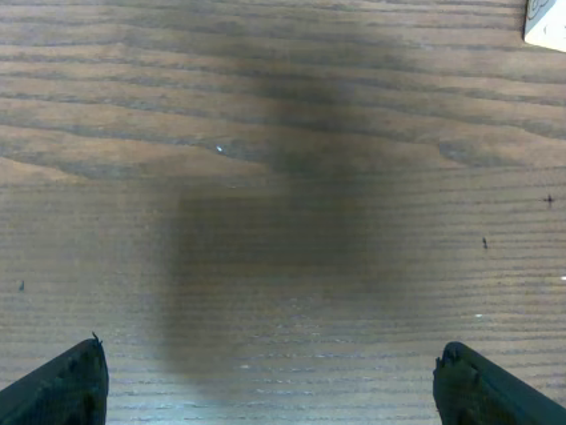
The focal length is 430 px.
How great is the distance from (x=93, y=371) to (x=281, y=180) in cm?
12.3

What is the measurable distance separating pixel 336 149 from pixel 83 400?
0.149 meters

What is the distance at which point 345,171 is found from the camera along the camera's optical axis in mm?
198

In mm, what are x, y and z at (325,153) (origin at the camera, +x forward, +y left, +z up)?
(200, -19, 27)

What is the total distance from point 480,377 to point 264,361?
11.2 cm

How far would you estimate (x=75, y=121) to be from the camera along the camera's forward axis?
0.651ft

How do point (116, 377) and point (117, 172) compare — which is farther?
point (117, 172)

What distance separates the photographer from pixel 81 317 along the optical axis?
17.7cm

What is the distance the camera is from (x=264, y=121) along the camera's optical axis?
7.97 inches

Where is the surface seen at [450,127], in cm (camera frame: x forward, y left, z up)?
(20.6, -7.9, 4.0)

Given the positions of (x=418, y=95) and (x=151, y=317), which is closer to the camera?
(x=151, y=317)

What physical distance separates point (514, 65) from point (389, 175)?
3.46 inches

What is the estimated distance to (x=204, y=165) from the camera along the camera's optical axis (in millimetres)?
196

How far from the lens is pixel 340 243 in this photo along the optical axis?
190mm

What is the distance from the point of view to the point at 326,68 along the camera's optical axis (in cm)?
21.1

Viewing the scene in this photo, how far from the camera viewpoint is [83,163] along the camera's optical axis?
0.635ft

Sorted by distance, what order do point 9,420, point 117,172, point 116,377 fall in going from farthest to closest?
1. point 117,172
2. point 116,377
3. point 9,420

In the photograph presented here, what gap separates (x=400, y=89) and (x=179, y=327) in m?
0.149

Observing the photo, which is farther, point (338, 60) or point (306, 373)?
point (338, 60)

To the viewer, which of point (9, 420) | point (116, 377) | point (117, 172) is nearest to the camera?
point (9, 420)

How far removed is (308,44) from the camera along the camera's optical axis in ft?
0.701

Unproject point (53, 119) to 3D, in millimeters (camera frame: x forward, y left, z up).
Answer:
(198, 107, 43)
